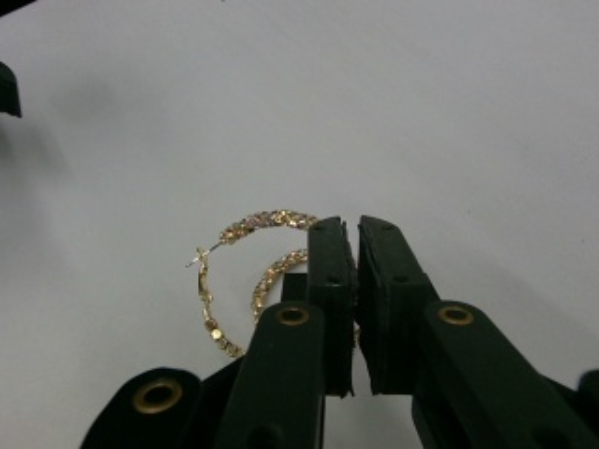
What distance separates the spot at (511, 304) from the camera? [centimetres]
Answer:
Approx. 13.1 cm.
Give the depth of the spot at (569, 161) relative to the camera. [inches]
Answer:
Approx. 6.1 in.
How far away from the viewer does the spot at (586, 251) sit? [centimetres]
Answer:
Approx. 13.5 cm.
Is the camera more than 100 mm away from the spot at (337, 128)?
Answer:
Yes.
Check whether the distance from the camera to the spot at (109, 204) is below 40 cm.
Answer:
Yes.
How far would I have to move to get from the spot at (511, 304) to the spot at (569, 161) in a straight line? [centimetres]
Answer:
Approx. 6.7 cm.
